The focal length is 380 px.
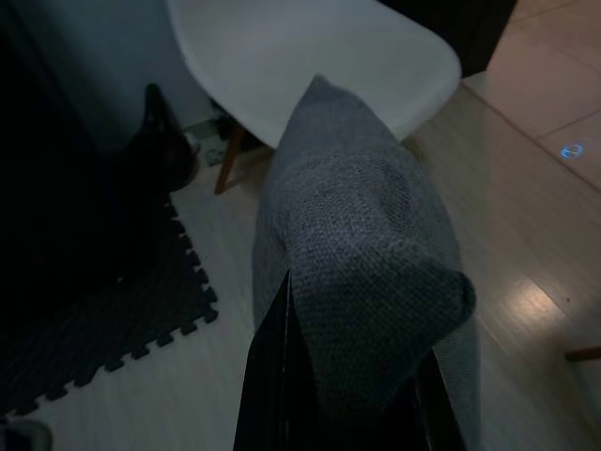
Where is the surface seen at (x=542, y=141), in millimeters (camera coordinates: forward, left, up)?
(1177, -745, 246)

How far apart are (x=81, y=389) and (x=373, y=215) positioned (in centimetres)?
88.7

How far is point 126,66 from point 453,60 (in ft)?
2.38

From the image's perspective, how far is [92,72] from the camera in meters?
0.88

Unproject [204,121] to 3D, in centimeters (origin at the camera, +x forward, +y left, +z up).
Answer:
(111.3, 28.2, 28.9)

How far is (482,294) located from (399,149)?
33.97 inches

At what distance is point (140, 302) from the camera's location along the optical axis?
0.85m

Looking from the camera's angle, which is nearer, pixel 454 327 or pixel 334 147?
pixel 454 327

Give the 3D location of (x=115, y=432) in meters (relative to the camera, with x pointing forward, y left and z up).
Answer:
(0.720, 0.350, -0.400)

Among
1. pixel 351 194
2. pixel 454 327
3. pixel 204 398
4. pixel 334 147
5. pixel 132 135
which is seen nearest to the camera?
pixel 454 327

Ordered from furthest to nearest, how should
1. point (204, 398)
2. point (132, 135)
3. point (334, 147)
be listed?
point (132, 135) > point (204, 398) > point (334, 147)

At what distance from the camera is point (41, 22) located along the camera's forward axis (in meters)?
0.80

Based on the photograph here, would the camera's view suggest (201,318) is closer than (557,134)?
Yes

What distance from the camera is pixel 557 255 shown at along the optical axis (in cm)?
94.1

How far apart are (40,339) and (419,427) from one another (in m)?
0.95

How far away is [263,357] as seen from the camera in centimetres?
6.8

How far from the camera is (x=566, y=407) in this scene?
2.618ft

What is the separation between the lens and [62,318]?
82.4 centimetres

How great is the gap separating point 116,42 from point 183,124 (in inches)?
10.58

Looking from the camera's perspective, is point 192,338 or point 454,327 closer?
point 454,327

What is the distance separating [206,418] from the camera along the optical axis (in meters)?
0.74

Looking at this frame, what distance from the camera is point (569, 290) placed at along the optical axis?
2.916ft
